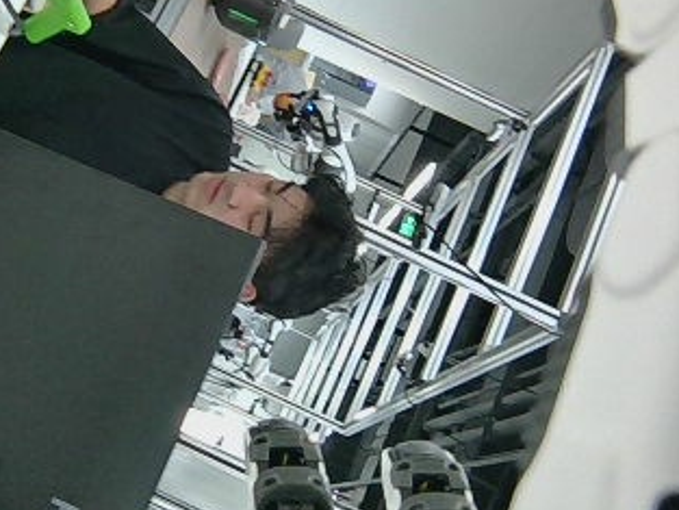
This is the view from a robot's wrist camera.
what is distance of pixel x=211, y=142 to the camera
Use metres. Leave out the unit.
1.499
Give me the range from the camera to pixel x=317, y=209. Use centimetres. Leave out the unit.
139.8
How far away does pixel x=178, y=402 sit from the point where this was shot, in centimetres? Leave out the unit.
64.7
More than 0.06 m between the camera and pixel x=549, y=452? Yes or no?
yes
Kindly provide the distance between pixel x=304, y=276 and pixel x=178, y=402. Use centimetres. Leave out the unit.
76.7
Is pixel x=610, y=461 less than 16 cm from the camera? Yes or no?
yes
